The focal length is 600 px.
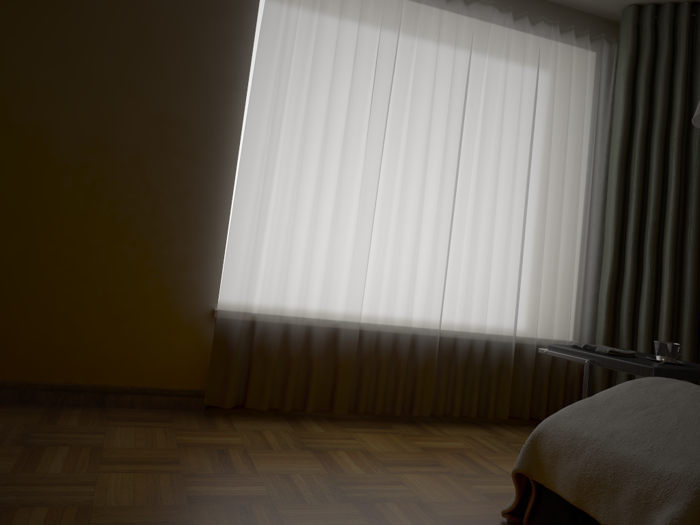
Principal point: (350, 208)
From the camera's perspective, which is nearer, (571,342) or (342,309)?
(342,309)

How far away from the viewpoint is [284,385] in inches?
114

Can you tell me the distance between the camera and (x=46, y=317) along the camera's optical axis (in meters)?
2.65

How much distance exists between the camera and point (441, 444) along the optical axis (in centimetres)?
276

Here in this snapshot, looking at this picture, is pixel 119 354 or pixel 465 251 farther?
pixel 465 251

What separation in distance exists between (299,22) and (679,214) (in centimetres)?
233

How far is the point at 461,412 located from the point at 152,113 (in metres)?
2.18

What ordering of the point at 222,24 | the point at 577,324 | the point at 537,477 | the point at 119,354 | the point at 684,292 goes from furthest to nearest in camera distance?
the point at 577,324 → the point at 684,292 → the point at 222,24 → the point at 119,354 → the point at 537,477

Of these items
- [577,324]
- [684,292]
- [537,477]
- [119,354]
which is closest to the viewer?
[537,477]

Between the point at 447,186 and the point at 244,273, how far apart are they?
3.83 feet

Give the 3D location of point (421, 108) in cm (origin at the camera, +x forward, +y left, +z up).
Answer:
(323, -38, 53)

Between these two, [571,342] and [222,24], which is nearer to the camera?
[222,24]

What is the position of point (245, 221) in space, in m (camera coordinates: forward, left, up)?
(2.88, 0.50, -0.06)

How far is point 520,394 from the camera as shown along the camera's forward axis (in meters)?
3.34

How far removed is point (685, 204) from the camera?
11.0 ft

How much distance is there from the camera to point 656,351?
8.14 feet

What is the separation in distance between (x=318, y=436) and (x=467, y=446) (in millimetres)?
692

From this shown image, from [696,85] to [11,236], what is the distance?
3.58 meters

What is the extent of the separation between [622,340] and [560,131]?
1227 millimetres

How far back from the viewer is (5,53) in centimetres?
265

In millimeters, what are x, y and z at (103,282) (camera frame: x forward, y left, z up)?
(2735, 1116, -337)

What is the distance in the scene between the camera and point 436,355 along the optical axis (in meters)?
3.15

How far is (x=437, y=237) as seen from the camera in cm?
317
